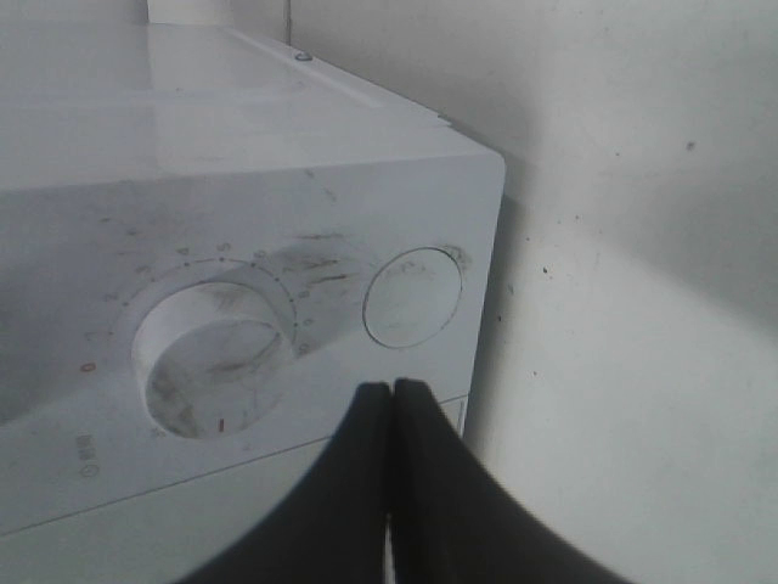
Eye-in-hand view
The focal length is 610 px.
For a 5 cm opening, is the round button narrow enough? Yes
